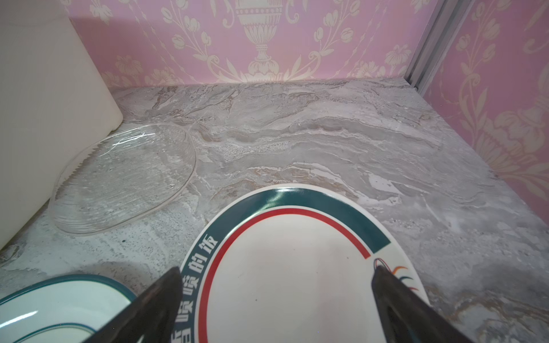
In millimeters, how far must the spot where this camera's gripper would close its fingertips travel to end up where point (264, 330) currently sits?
75

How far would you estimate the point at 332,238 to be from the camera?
0.178 metres

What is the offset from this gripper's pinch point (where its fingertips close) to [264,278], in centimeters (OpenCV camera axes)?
(-0.9, 3.6, 6.5)

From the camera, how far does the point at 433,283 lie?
0.513 ft

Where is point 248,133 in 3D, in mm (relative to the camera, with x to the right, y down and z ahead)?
(-42, -47, 286)

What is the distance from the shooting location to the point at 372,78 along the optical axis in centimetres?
38.5

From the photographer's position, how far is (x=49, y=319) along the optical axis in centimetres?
14.3

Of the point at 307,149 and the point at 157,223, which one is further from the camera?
the point at 307,149

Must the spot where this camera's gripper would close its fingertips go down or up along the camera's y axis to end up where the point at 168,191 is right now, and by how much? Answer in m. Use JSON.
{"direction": "up", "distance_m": 0.025}

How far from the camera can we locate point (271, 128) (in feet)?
0.962

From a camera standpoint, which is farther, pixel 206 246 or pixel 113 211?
pixel 113 211

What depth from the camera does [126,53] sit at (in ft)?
1.245

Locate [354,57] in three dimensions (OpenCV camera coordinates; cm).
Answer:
(16.2, -21.0, 39.6)

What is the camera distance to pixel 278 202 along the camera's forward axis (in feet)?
0.645

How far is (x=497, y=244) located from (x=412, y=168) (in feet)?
0.311

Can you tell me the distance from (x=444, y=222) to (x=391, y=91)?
246 millimetres

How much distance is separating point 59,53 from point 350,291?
376 mm

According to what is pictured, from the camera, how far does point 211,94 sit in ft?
1.198

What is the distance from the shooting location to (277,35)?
365 mm

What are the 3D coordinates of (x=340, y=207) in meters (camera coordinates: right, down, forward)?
(0.063, 0.037, 0.188)

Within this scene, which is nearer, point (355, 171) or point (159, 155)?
point (355, 171)

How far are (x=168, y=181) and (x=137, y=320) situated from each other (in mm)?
188

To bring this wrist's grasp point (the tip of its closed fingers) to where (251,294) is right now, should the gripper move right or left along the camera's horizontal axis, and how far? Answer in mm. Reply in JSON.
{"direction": "left", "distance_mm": 19}

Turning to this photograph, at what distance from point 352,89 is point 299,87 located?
0.099 meters

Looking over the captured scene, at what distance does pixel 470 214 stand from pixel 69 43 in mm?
476

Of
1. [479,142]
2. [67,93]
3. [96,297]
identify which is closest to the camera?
[96,297]

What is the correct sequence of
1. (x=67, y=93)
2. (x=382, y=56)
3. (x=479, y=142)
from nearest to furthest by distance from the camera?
(x=67, y=93) → (x=479, y=142) → (x=382, y=56)
